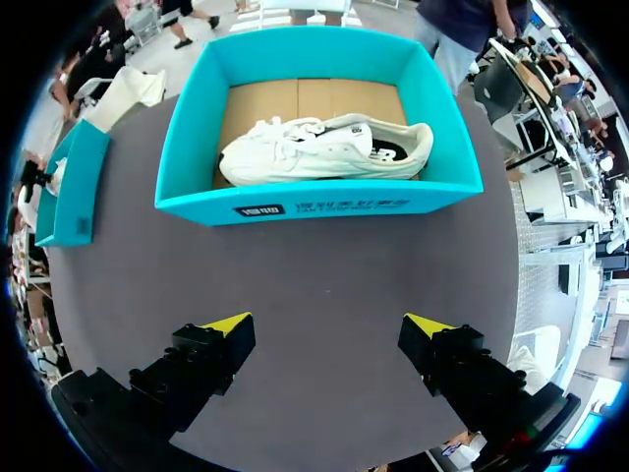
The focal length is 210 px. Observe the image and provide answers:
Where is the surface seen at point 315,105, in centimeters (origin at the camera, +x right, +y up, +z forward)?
(-2.4, 24.9, 32.0)

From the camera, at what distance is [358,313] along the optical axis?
30.9 centimetres

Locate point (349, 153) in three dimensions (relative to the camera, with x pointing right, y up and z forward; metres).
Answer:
(0.022, 0.094, 0.206)

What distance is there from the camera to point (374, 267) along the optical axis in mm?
316

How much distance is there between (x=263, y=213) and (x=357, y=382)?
313mm

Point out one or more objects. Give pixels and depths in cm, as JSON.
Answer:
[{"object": "white sneaker", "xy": [324, 147], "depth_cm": 20.9}]

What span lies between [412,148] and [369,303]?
24.4 centimetres

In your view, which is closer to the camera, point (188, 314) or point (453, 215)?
point (188, 314)

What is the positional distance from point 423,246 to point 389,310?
12.1 cm

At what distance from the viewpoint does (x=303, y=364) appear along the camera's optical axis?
0.964 feet

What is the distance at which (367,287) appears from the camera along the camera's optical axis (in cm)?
31.3

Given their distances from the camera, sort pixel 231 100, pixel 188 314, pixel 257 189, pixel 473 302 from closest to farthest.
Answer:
pixel 257 189 < pixel 188 314 < pixel 231 100 < pixel 473 302

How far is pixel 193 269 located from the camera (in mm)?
286

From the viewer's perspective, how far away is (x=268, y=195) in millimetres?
180

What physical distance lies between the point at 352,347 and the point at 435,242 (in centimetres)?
22.9

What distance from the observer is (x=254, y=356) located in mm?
287

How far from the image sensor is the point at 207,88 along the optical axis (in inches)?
8.63

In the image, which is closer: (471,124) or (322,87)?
(322,87)
